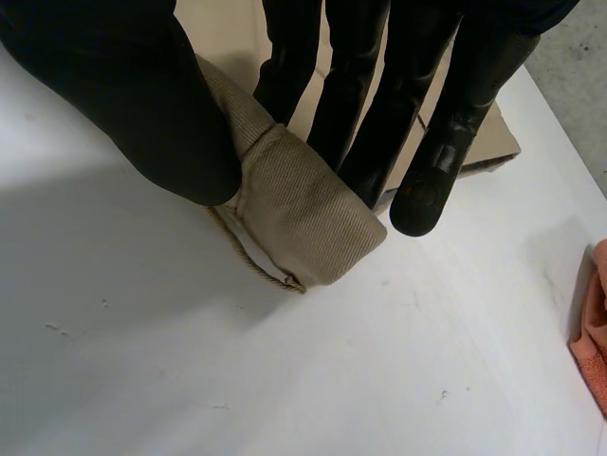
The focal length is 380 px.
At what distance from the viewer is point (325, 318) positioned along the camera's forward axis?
182 mm

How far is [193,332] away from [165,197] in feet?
0.187

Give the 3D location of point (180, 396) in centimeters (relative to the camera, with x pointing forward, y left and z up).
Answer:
(13.1, 4.2, -6.1)

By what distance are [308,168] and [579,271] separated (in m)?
0.429

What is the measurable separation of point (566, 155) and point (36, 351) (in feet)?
2.230

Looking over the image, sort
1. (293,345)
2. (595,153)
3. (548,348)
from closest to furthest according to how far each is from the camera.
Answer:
(293,345) < (548,348) < (595,153)

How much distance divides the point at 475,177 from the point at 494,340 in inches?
5.91

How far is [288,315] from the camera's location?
0.558 feet

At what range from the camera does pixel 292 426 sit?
151mm

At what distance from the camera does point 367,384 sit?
0.181 meters

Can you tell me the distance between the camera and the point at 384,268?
221mm

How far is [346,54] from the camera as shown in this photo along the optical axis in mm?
129

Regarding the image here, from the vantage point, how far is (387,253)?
22.8 cm

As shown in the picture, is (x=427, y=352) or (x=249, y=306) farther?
(x=427, y=352)

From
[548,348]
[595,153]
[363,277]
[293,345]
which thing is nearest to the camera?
[293,345]

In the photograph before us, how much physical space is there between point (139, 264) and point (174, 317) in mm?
24

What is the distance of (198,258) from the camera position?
6.12 inches

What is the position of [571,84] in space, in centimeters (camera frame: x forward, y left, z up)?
(59.8, -43.9, 22.8)

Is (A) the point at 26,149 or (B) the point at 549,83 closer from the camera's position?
(A) the point at 26,149

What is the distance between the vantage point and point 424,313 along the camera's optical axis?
8.91 inches

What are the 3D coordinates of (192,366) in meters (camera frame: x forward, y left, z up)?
(0.137, 0.040, -0.052)

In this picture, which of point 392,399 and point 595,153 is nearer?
point 392,399

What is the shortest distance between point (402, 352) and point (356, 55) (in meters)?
0.152
